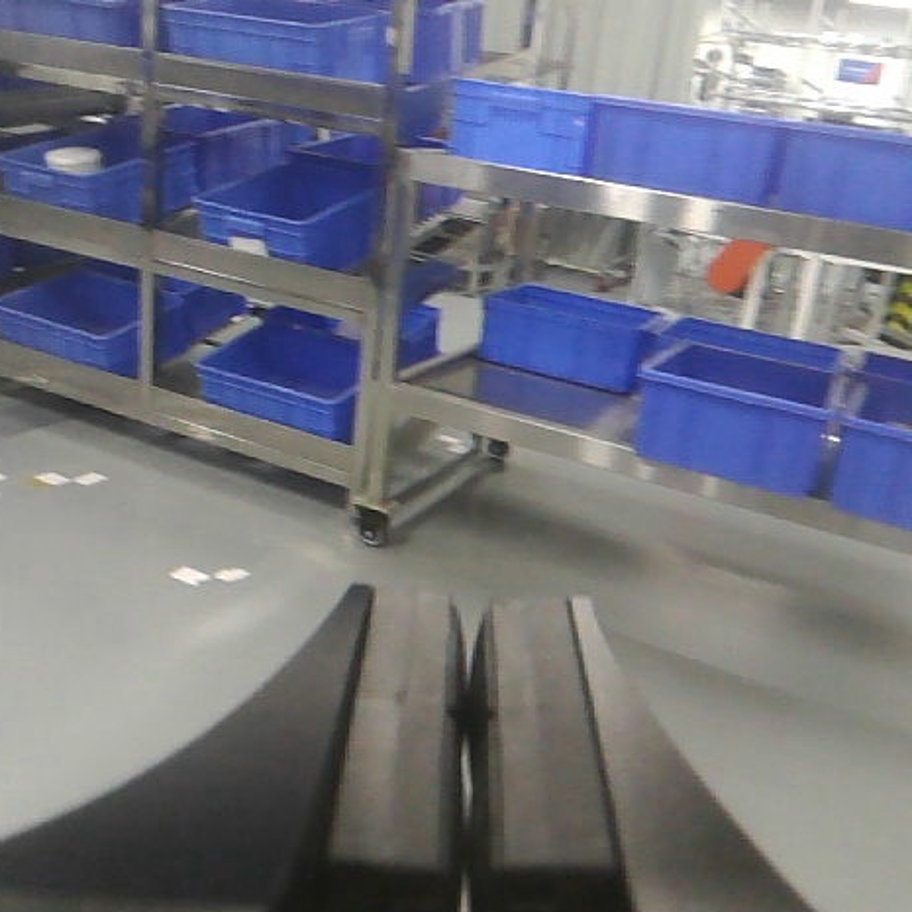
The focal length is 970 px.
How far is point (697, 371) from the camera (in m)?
2.094
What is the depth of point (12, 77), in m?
2.877
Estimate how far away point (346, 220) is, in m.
2.267
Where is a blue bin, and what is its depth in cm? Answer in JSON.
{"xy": [736, 416], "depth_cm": 175.3}
